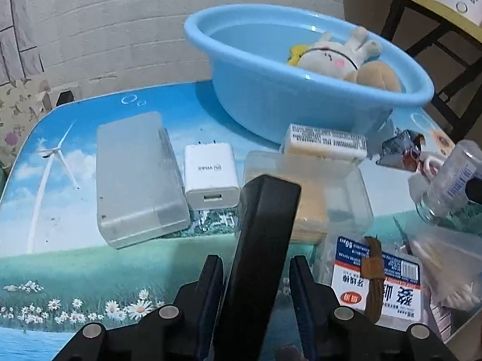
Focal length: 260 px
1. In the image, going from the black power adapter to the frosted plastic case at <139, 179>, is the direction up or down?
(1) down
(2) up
(2) up
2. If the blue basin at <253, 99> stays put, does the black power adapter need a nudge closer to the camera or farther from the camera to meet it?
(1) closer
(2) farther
(2) farther
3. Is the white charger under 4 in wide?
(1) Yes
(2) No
(1) Yes
